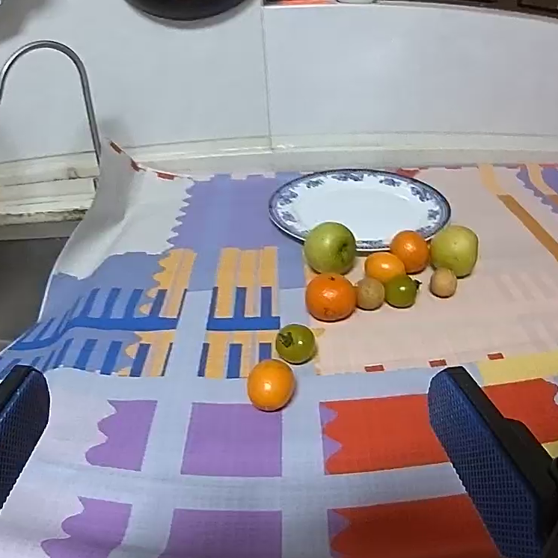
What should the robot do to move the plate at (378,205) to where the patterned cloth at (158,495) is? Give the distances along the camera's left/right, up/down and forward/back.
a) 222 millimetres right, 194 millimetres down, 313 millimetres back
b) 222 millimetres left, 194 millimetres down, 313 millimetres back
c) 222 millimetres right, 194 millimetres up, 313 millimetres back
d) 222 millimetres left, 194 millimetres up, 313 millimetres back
b) 222 millimetres left, 194 millimetres down, 313 millimetres back
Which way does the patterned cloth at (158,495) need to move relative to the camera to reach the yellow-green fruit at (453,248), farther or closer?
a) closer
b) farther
b) farther
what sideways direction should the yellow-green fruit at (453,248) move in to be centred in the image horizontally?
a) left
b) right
a) left
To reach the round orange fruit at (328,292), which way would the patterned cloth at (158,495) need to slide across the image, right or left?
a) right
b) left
a) right
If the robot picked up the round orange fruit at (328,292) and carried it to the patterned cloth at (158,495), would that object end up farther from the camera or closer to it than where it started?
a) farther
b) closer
b) closer
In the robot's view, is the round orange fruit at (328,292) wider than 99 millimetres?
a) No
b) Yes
a) No
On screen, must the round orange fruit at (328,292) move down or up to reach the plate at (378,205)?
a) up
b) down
a) up
